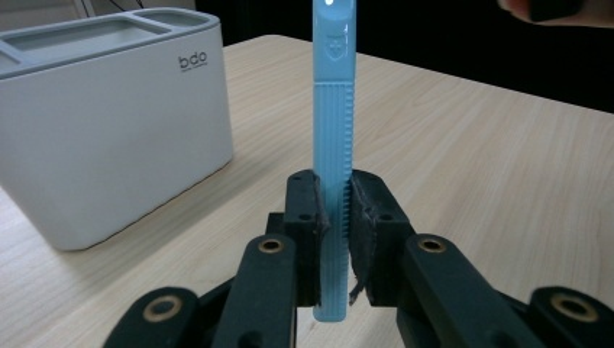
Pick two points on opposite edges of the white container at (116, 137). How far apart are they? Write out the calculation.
Actual span ~ 13.8 cm
Edges: (101, 18), (122, 226)
Span in the image = sqrt((122 - 101)**2 + (226 - 18)**2) = 209 px
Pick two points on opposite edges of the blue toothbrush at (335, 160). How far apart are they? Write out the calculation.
Actual span ~ 1.0 cm
Edges: (314, 160), (351, 160)
Span in the image = 351 - 314 = 37 px
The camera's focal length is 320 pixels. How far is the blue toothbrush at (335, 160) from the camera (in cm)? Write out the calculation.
Distance from the camera = focal length * actual span / span in the image = 320 * 1.0 / 37 = 8.6 cm
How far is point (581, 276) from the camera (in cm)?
19.3
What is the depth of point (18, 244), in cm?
20.1
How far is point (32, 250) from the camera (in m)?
0.198
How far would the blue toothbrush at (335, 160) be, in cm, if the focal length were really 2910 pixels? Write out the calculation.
Distance from the camera = focal length * actual span / span in the image = 2910 * 1.0 / 37 = 78.6 cm
